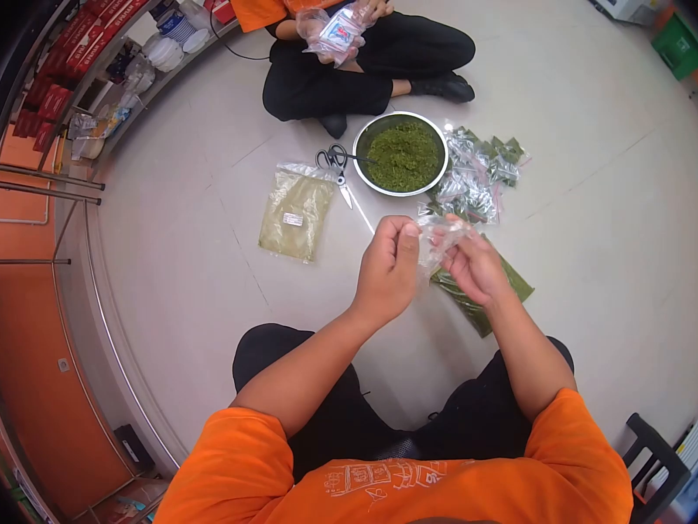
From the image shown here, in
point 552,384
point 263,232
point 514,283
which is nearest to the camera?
point 552,384

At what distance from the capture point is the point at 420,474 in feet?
0.792

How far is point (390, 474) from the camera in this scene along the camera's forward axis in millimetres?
229

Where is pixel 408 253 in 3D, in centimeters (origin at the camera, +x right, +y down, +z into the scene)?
(6.4, -1.0, 28.7)

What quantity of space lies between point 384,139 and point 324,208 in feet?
0.787

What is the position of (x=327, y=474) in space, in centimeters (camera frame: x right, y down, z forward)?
(-2.8, 23.8, 23.3)

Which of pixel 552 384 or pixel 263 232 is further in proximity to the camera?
pixel 263 232

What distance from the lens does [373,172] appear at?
2.187 feet

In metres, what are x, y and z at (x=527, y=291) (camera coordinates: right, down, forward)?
(0.445, 0.071, 0.567)

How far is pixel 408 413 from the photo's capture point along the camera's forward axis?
650 mm

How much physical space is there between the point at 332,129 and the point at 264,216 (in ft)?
1.011

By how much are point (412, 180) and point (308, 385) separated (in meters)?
0.536

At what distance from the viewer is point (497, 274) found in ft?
1.189

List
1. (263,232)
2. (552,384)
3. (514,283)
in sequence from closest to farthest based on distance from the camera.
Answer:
(552,384), (514,283), (263,232)

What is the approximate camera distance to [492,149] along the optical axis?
61.0 centimetres

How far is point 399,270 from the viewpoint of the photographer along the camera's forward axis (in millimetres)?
283

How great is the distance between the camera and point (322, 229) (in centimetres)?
71.4

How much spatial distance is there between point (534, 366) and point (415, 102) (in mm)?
727

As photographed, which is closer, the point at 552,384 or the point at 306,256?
the point at 552,384

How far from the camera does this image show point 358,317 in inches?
11.69

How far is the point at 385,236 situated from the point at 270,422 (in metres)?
0.266

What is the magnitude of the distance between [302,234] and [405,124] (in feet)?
1.311
